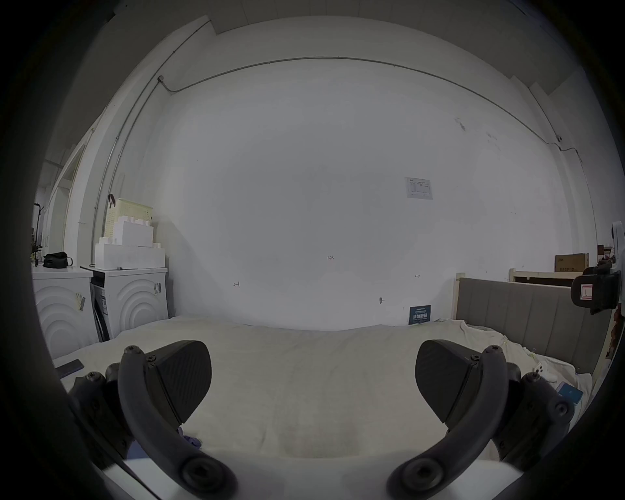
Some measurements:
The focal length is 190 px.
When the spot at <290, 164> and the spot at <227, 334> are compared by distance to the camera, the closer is the spot at <227, 334>.
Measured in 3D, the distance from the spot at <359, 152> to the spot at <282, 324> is 1.33 m.
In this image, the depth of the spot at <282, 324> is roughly 1.16 m.
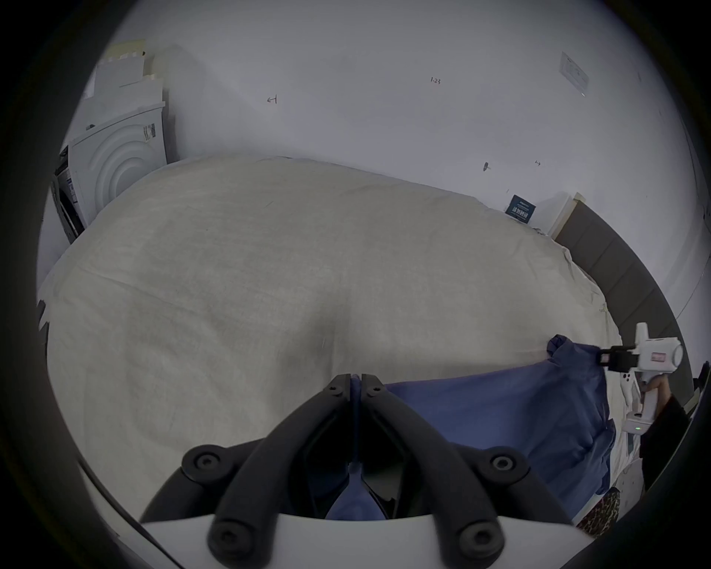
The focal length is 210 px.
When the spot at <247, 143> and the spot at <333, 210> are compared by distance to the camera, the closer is the spot at <333, 210>.
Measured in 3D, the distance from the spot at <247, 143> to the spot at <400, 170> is 0.73 m.
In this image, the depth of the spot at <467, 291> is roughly 0.35 m.
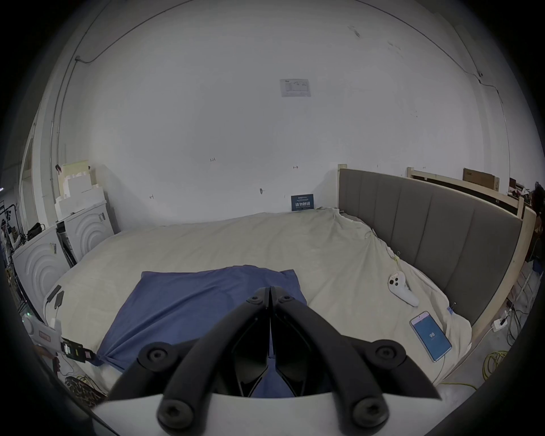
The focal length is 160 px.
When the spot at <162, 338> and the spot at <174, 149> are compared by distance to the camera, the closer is the spot at <162, 338>.
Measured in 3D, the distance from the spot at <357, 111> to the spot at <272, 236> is 1.21 m.
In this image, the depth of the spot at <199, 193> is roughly 1.18 m.
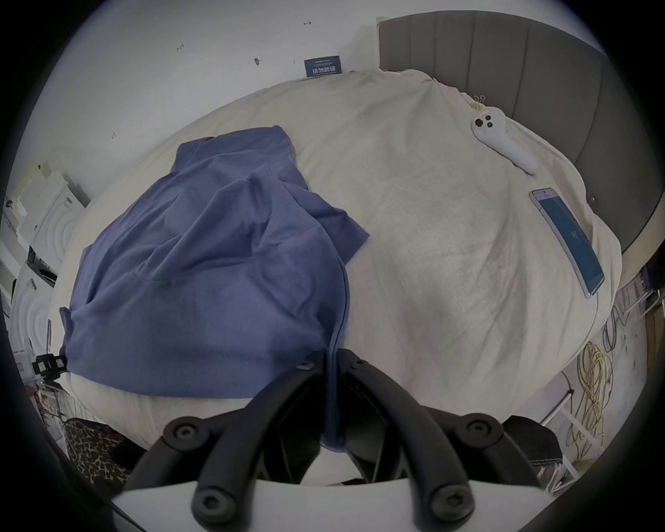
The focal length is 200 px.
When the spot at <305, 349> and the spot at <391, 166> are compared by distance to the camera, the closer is the spot at <305, 349>.
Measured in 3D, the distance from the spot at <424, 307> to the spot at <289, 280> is 0.09 m.
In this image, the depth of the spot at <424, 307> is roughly 0.12 m.
